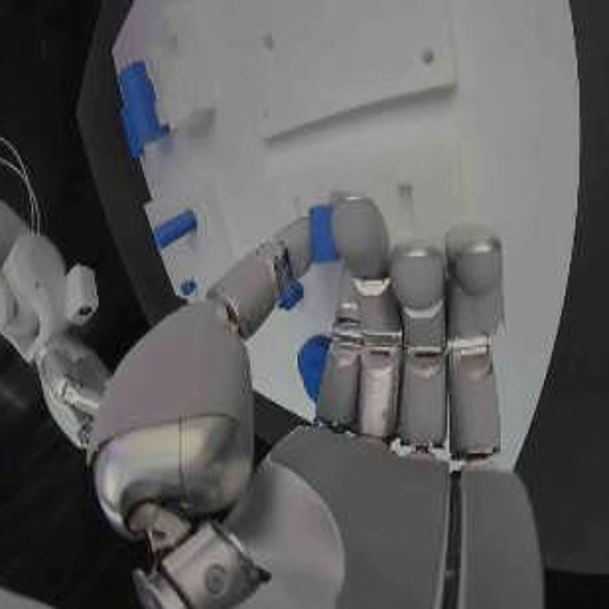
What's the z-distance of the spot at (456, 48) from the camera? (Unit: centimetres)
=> Approximately 7.5 centimetres.
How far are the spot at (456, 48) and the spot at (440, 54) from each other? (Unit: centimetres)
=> ~1.0 centimetres
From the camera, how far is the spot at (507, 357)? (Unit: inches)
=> The depth is 4.6 inches.
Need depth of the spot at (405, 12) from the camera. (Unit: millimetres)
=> It's roughly 74 millimetres from the lens.
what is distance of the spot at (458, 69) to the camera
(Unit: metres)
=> That's 0.079 metres.
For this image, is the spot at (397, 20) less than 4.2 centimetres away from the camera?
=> no
